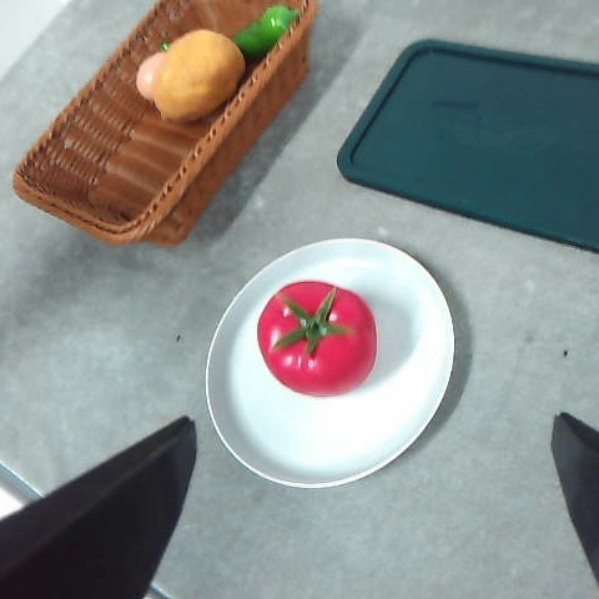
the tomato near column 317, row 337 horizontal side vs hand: left
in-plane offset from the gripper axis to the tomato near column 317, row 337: left by 4 cm / down by 8 cm
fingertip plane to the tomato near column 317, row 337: 22 cm
